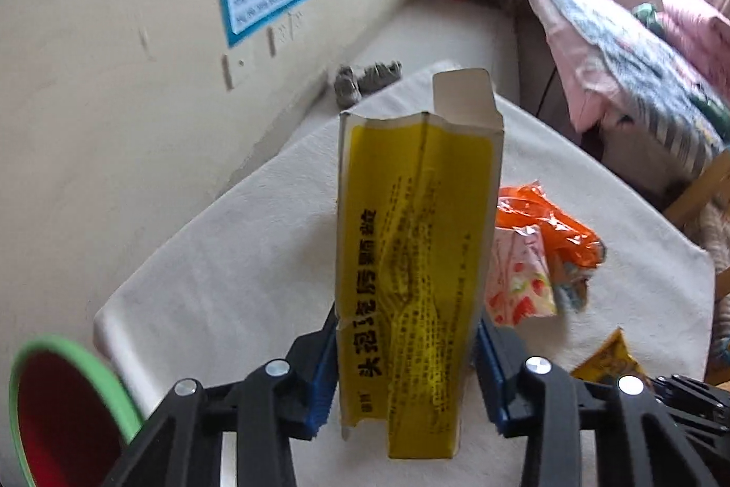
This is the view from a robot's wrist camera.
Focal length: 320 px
Check whether the width of the flattened yellow carton is under 3.1cm. Reply YES or NO. NO
Distance, the flattened yellow carton at (411, 252) to the bed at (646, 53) (cm)? Roughly is fine. Answer in a sentence. The vector from the flattened yellow carton to the bed has a length of 119cm.
which is deeper the flattened yellow carton or the bed
Answer in a sentence. For the flattened yellow carton versus the bed, the deeper object is the bed.
